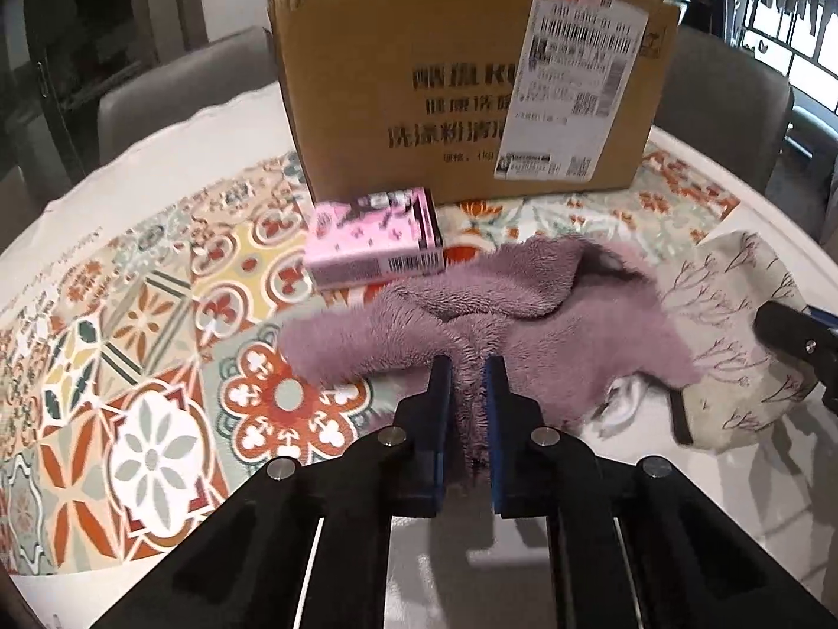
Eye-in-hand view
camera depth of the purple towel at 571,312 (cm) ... 14
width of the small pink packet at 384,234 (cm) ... 7
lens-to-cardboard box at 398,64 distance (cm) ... 16
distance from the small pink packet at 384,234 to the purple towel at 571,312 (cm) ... 10
